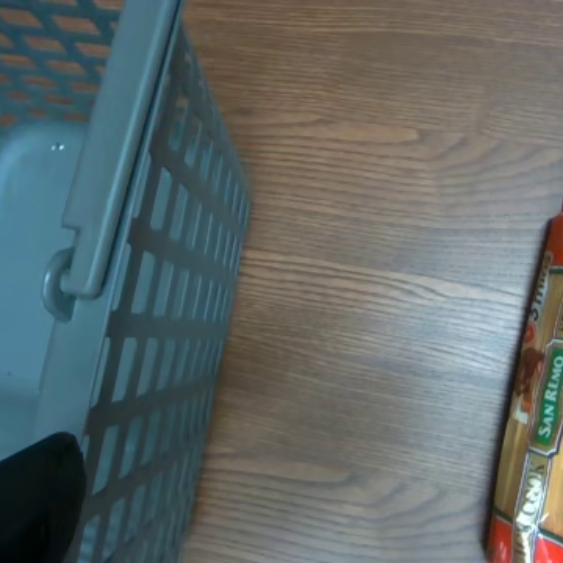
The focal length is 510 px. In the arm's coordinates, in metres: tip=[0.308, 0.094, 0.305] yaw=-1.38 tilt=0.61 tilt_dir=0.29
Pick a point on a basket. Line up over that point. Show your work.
Basket: pixel (138, 282)
Spot straight below the gripper: (369, 384)
Error right in the picture ≈ -0.090 m
Error up in the picture ≈ 0.049 m
Picture right, in the arm's axes = (cos(yaw), sin(yaw)) = (cos(-1.38), sin(-1.38)) = (0.190, -0.982)
Picture up, in the arm's axes = (-sin(yaw), cos(yaw)) = (0.982, 0.190)
Move = error right * picture right + error up * picture up = -0.090 * (0.190, -0.982) + 0.049 * (0.982, 0.190) = (0.031, 0.098) m
New position = tip + move = (0.308, 0.094) + (0.031, 0.098) = (0.339, 0.192) m
Distance to move = sqrt(0.031^2 + 0.098^2) = 0.103 m
Lined up already (within 0.02 m)? 0.103 >= 0.02, so no
